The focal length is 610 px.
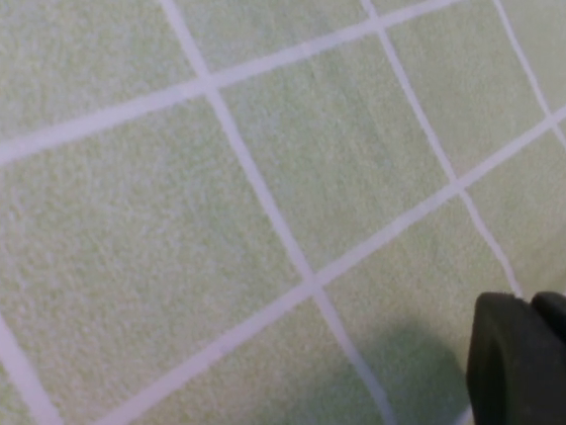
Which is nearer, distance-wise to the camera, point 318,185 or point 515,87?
point 318,185

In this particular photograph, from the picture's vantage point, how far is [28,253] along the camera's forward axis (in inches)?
3.32

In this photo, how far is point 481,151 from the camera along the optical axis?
0.144 m

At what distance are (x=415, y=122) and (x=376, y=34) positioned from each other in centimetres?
2.1

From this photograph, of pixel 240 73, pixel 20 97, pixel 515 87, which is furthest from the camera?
pixel 515 87

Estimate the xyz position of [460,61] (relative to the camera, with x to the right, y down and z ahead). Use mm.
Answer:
(43, -37, 147)

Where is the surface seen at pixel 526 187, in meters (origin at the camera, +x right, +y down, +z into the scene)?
(0.059, -0.006, 0.150)

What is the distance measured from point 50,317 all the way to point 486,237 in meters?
0.094

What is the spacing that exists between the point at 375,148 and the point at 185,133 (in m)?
0.042

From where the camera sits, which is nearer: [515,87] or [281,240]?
[281,240]

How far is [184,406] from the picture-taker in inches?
3.59

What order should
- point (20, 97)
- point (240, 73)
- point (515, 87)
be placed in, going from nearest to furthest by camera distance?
point (20, 97) < point (240, 73) < point (515, 87)

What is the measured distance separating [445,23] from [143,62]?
0.081m

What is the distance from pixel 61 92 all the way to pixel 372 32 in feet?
0.228

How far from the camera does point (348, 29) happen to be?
0.129 meters

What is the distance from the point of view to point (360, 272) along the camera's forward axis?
0.115m

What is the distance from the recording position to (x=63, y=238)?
0.087 meters

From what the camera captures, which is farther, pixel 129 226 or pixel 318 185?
pixel 318 185

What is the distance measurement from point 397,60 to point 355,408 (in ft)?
0.245

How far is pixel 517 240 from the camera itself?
14.3cm

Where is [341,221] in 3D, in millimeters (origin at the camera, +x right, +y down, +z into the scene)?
(11, 2, 116)

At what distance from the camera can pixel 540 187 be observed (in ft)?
0.501

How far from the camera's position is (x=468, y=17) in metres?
0.153
